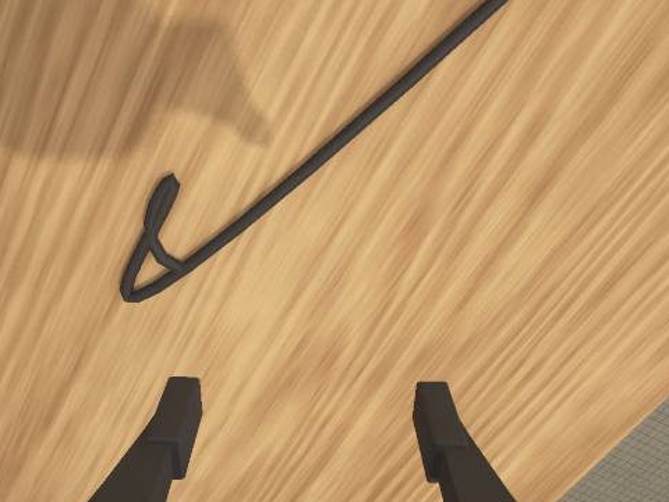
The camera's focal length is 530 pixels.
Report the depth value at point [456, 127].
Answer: 0.188 m.
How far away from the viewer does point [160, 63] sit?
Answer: 0.171 m.
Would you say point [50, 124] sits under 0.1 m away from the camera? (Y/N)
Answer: N.
